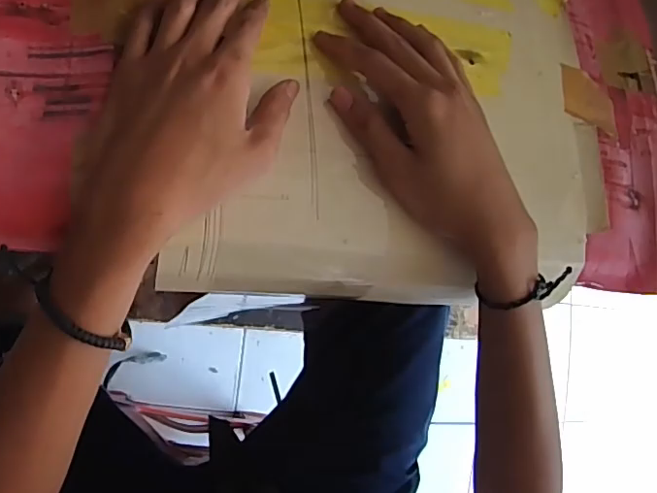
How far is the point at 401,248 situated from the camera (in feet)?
1.198

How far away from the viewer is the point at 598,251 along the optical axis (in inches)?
16.59

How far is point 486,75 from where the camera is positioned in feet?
1.341

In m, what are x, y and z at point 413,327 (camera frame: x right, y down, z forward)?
(0.075, 0.067, 0.505)

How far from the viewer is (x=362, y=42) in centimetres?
35.6

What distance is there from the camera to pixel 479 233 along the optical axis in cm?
34.3

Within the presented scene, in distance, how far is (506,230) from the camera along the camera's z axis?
33.7 cm

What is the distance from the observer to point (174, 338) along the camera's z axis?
1.121 m

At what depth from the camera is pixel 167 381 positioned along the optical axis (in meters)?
1.100

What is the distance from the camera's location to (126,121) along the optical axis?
287 mm
